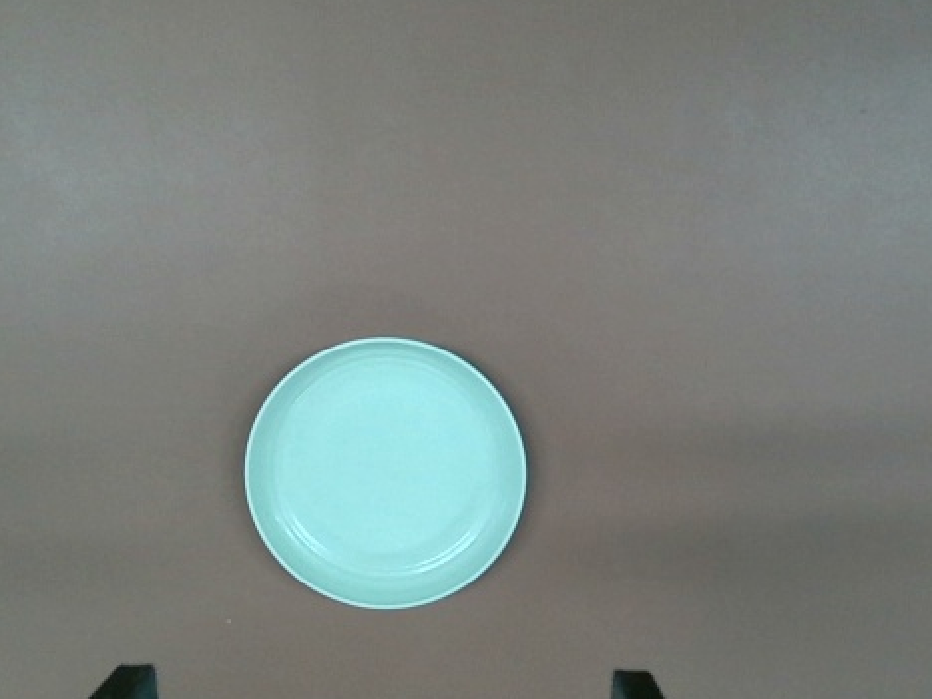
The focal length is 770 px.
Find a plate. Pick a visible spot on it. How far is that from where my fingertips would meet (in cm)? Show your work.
Where the fingertips would meet: at (392, 688), depth ≈ 16.4 cm
Plate: at (387, 459), depth ≈ 56.2 cm
Ahead = object depth - fingertip depth = 56.2 - 16.4 = 39.8 cm
Right of the fingertips ≈ -3.0 cm
Down from the fingertips ≈ -2.2 cm
Straight-line distance = √(ahead² + right² + down²) = √(39.8² + (-3.0)² + (-2.2)²) = 40.0 cm
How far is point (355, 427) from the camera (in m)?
0.557
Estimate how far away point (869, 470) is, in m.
0.568
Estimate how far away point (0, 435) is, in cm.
56.5
